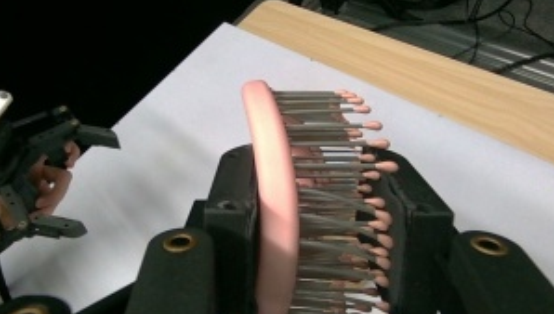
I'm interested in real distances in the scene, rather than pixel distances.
1. Tell me the distance between the spot at pixel 430,127 and the spot at pixel 480,26.
Measured in 3D, the distance from the spot at pixel 430,127 to the spot at pixel 480,26 is 1.164m.
2. Tell me the distance from the viewpoint to the spot at pixel 190,17.
The camera is separated from the spot at pixel 190,17 by 1.314m.
3. dist the spot at pixel 443,238 to the spot at pixel 419,112?
The vector from the spot at pixel 443,238 to the spot at pixel 419,112 has a length of 0.422m.
4. The spot at pixel 28,123 and the spot at pixel 443,238: which of them is farther from the lens?
Checking the spot at pixel 28,123 against the spot at pixel 443,238, the farther from the camera turns out to be the spot at pixel 28,123.
